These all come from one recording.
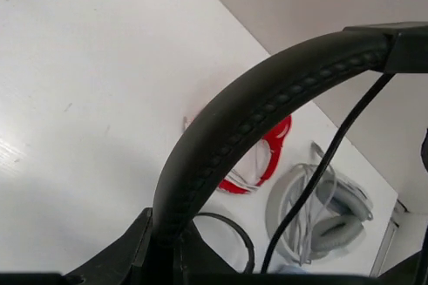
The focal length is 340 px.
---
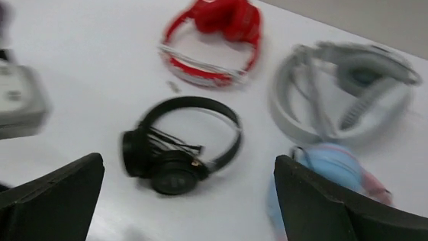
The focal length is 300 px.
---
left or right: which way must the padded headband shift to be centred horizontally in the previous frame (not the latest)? left
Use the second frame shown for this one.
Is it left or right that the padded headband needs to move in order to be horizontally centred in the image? left
